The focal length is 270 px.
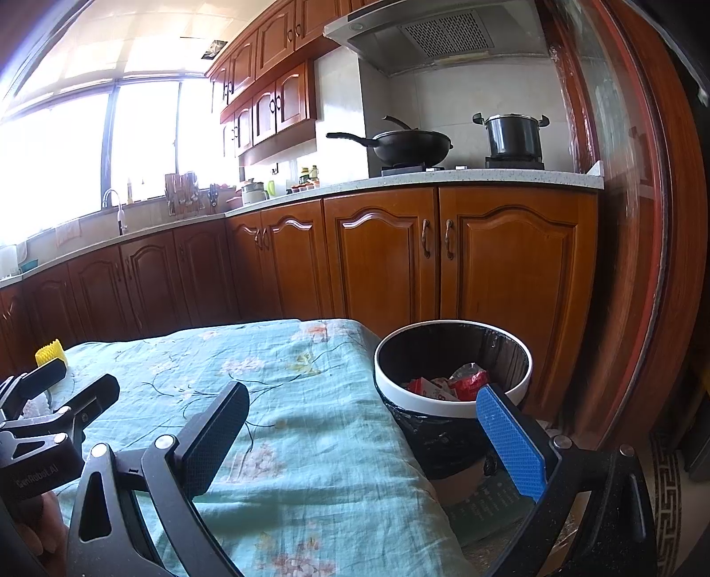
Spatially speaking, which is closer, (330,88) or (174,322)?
(330,88)

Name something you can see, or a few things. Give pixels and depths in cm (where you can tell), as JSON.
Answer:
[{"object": "patterned floor mat", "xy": [666, 466]}, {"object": "trash bin", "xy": [453, 407], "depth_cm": 22.0}, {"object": "yellow cup", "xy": [50, 354]}]

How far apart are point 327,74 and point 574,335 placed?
1.495m

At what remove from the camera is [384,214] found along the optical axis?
0.782m

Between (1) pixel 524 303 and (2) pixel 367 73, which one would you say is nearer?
(1) pixel 524 303

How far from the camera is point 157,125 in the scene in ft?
3.894

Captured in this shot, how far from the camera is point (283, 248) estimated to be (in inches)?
44.16

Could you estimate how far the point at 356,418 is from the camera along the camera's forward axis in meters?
0.245

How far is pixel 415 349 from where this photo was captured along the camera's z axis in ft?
1.268

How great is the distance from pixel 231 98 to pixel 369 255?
5.015ft

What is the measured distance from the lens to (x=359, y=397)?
0.273 meters

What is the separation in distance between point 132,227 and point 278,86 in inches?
46.84

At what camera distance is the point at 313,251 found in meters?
1.016

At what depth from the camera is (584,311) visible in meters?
0.510

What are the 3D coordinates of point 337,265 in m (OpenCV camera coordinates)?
(-0.085, -0.139, 0.966)

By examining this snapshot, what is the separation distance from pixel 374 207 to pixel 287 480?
76.0 centimetres

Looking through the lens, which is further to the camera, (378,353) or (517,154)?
(517,154)

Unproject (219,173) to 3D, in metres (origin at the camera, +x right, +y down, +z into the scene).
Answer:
(-1.047, -0.969, 1.661)
